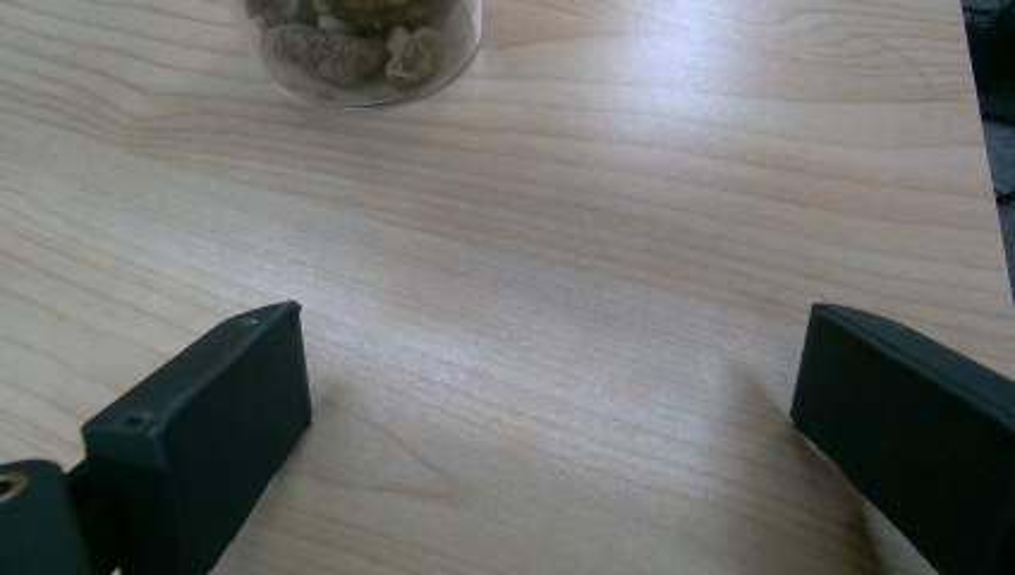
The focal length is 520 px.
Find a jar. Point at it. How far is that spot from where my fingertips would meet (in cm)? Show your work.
Where the fingertips would meet: at (547, 317), depth ≈ 11.2 cm
Jar: at (350, 53), depth ≈ 12.2 cm
Forward = object depth − fingertip depth = 12.2 − 11.2 = 1.0 cm
Right of the fingertips ≈ -4.6 cm
Down from the fingertips ≈ -6.1 cm
Straight-line distance = √(forward² + right² + down²) = √(1.0² + (-4.6)² + (-6.1)²) = 7.7 cm
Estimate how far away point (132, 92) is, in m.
0.135
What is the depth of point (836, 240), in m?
0.118
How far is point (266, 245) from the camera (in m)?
0.114
